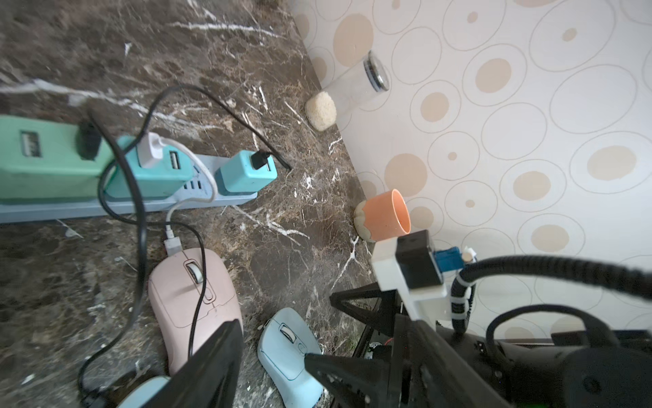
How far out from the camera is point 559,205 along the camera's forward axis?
45.9cm

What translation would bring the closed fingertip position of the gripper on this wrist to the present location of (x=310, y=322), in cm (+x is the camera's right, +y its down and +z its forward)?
(-1.7, 10.0, 21.5)

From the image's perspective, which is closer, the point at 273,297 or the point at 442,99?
the point at 273,297

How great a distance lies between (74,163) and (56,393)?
130 mm

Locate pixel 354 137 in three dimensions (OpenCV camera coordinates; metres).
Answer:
(0.085, -0.170, 0.626)

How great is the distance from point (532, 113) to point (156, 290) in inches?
25.11

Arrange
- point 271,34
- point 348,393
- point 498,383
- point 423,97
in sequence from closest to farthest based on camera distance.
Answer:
point 498,383 < point 348,393 < point 271,34 < point 423,97

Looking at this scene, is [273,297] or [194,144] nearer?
[194,144]

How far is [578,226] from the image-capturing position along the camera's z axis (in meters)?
0.45

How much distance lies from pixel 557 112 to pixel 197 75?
0.61m

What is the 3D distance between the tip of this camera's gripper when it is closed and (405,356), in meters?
0.12

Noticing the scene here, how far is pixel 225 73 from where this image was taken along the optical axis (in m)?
0.32

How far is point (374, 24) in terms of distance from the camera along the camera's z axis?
1.745 feet

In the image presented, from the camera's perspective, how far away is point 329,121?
0.47 m

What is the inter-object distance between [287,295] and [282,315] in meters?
0.04

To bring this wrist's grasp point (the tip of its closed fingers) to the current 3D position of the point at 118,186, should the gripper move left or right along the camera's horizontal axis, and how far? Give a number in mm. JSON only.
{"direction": "left", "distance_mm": 125}

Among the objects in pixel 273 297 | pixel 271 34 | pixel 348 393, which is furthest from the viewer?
pixel 271 34

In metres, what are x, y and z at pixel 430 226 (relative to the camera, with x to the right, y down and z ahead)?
(0.280, 0.055, 0.592)

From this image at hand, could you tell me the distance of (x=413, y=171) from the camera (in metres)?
0.58

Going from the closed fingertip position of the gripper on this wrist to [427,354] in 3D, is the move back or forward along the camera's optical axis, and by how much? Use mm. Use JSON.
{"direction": "back", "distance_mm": 17}

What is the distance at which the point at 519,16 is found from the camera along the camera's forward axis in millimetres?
415

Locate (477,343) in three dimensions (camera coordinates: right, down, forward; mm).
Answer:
(131, 110, 192)

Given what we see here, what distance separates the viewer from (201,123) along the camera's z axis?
265 mm

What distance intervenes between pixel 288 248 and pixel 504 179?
0.48 metres

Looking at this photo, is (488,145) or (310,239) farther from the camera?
(488,145)

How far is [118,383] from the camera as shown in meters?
0.15

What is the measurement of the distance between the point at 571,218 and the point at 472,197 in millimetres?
173
